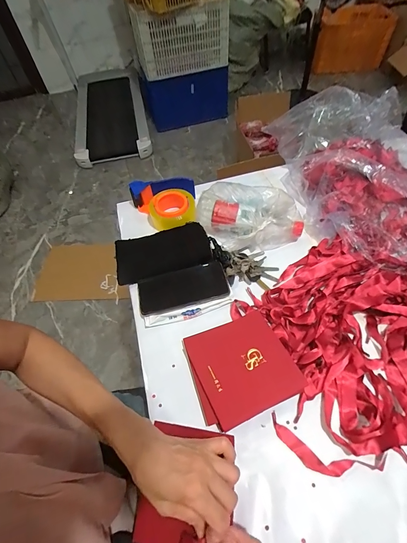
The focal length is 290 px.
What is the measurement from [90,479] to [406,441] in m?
0.409

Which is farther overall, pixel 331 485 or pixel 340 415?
pixel 340 415

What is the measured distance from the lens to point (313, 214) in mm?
629

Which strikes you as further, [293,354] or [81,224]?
[81,224]

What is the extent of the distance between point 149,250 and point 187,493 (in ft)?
1.398

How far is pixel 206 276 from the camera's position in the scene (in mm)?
580

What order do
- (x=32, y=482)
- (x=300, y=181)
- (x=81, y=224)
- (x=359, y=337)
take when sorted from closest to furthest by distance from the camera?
(x=32, y=482) → (x=359, y=337) → (x=300, y=181) → (x=81, y=224)

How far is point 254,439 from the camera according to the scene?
415mm

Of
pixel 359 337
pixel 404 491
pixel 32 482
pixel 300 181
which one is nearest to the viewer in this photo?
pixel 32 482

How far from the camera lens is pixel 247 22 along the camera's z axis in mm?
1766

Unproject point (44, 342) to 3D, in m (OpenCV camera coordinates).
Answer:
(-0.212, 0.094, 0.379)

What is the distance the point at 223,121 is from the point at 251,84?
52.7 centimetres

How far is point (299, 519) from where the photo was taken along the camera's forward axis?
0.365 m

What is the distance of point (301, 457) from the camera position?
396 mm

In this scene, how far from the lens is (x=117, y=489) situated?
1.117ft

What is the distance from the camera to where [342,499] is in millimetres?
372

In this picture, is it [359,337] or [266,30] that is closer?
[359,337]

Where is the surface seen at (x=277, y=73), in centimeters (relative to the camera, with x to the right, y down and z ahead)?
(60.0, -159.9, 230.2)

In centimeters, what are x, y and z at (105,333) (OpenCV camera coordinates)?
(-48.2, 30.2, 140.3)

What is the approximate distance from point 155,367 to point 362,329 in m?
0.364

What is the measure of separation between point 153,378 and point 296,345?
24.5cm

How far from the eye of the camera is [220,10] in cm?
146.4

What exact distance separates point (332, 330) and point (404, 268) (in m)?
0.178
